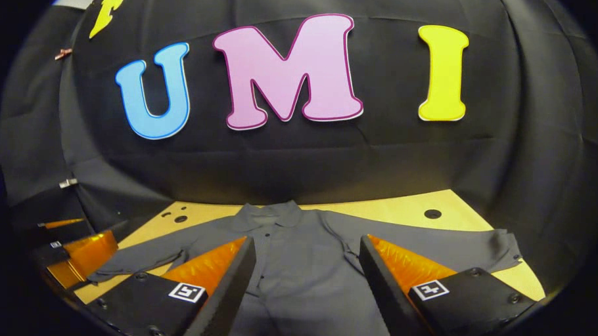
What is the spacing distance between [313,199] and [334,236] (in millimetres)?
183

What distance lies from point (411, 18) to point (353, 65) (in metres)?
0.253

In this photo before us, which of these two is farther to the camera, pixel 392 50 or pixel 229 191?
pixel 229 191

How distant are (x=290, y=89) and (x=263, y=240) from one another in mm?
476

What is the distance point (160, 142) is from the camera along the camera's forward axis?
59.6 centimetres

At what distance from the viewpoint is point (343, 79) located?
0.481m

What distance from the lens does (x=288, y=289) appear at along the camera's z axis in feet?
1.184

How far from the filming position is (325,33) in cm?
42.2

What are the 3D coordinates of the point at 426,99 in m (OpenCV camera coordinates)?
(0.365, -0.213, 0.489)

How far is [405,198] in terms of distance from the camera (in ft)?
2.238

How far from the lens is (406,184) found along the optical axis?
652mm

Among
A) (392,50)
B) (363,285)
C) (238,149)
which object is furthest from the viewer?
(238,149)

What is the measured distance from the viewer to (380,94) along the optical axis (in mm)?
497

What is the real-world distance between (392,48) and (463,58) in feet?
0.830

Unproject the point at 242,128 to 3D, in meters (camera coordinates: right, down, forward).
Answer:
(-0.158, -0.124, 0.563)

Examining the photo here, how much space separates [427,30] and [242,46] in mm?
519

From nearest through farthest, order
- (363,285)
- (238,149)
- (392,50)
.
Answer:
(363,285), (392,50), (238,149)

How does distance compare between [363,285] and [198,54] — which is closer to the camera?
[363,285]

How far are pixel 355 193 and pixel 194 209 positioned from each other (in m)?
0.618

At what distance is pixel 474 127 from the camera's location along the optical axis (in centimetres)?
50.9

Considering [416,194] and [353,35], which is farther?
[416,194]

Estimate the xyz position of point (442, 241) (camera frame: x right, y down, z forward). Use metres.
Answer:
(0.359, 0.221, 0.414)

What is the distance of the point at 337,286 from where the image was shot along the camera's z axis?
36.4 cm
